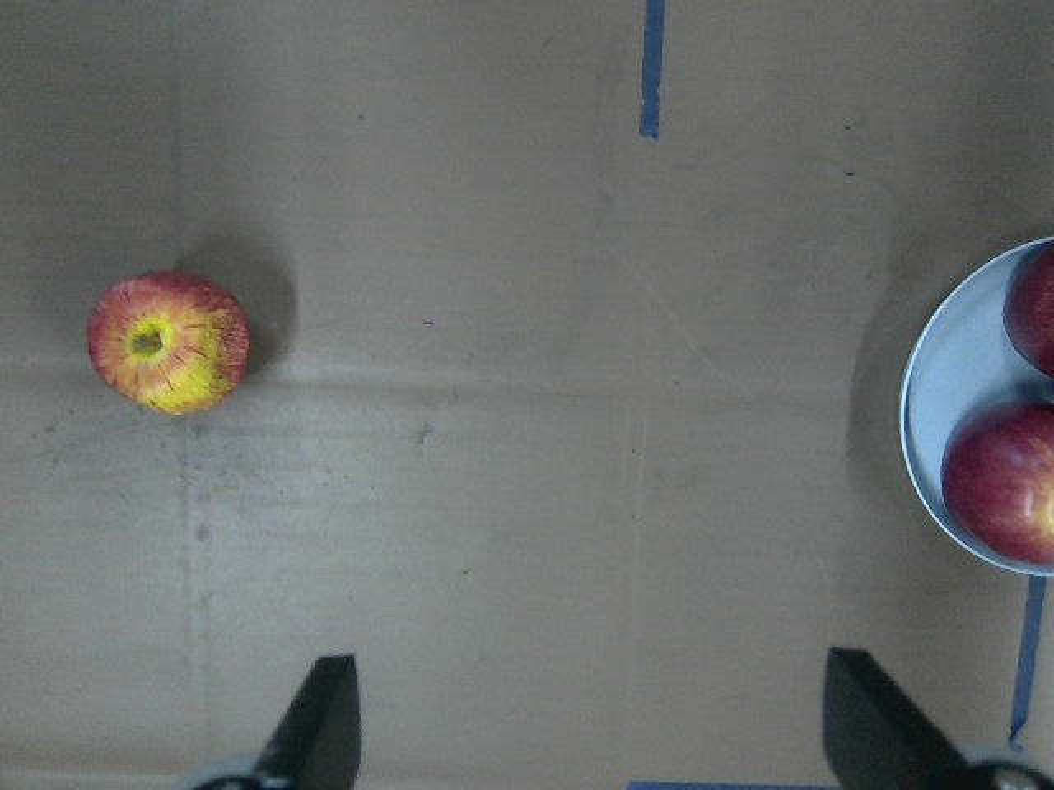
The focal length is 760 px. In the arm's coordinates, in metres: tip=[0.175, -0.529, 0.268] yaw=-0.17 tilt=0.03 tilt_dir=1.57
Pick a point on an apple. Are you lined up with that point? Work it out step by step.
Apple: at (167, 329)
Spot straight below the gripper: (556, 468)
Gap right in the image: about -0.182 m
Gap up in the image: about 0.080 m
Image right, in the arm's axes = (cos(yaw), sin(yaw)) = (cos(-0.17), sin(-0.17)) = (0.986, -0.169)
Image up, in the arm's axes = (-sin(yaw), cos(yaw)) = (0.169, 0.986)
Move = gap right * image right + gap up * image up = -0.182 * (0.986, -0.169) + 0.080 * (0.169, 0.986) = (-0.166, 0.110) m
Target = tip + move = (0.175, -0.529) + (-0.166, 0.110) = (0.009, -0.419) m
Distance to move = sqrt((-0.166)^2 + 0.110^2) = 0.199 m
Lined up (within 0.02 m)? 0.199 >= 0.02, so no
